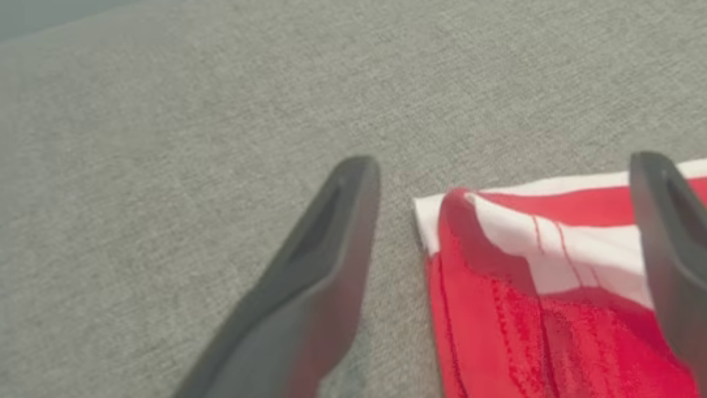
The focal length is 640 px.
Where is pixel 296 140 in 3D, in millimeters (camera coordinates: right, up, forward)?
(-18, 19, 217)

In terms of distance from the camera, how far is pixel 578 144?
20.5cm

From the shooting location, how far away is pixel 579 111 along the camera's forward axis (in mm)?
213

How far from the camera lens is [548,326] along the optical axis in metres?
0.157

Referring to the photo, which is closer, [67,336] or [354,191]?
[354,191]

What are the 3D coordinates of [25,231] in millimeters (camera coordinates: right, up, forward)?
(-88, -7, 205)

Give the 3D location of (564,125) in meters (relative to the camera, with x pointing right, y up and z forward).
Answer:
(0.070, 0.023, 0.210)

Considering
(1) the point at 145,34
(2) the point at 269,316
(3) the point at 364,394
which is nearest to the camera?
(2) the point at 269,316

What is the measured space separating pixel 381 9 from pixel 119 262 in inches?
5.10

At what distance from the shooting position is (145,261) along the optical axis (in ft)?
0.640

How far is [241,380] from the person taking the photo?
0.256ft

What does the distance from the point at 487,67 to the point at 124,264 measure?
12.9 cm

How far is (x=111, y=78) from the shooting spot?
241 mm

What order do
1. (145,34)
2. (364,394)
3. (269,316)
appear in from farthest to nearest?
(145,34) → (364,394) → (269,316)

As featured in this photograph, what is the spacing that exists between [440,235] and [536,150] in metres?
0.050

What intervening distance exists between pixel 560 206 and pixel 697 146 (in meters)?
0.060

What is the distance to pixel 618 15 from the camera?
244 mm

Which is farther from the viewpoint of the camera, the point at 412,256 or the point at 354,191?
the point at 412,256

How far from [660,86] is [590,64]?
0.028 metres

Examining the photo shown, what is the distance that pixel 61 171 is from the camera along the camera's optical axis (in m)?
0.217

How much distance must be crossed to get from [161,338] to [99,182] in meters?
0.057

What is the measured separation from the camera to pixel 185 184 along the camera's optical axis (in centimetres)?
21.0
